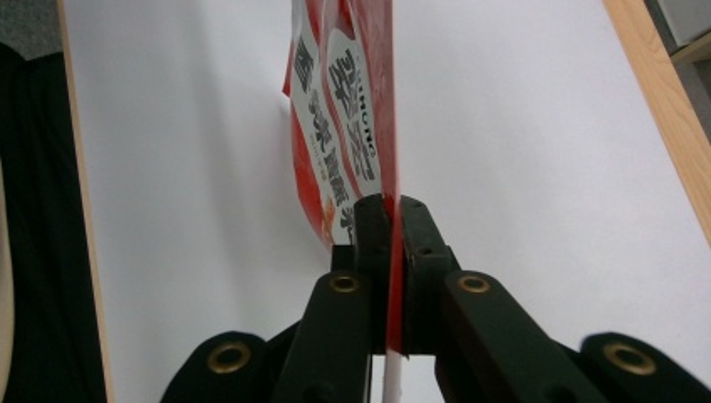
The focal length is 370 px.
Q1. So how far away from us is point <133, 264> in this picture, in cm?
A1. The depth is 23.9 centimetres.

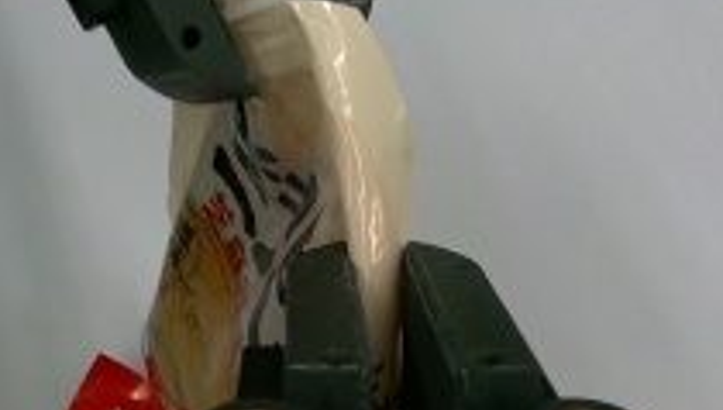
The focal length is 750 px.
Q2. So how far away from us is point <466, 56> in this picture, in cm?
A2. The depth is 39.1 centimetres.

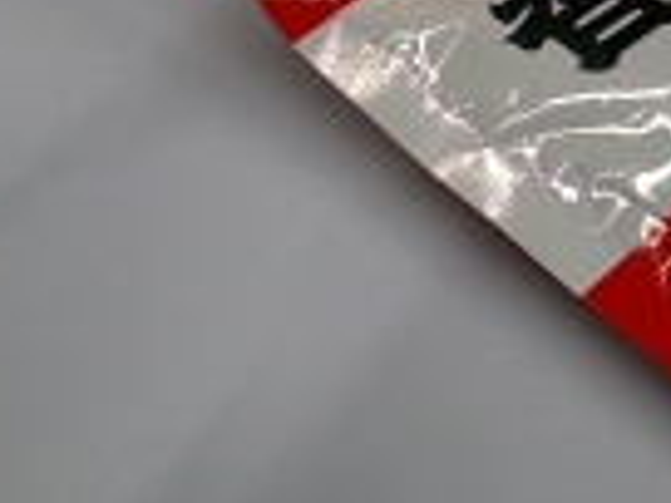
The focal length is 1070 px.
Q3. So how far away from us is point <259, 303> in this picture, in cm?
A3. The depth is 16.2 centimetres.

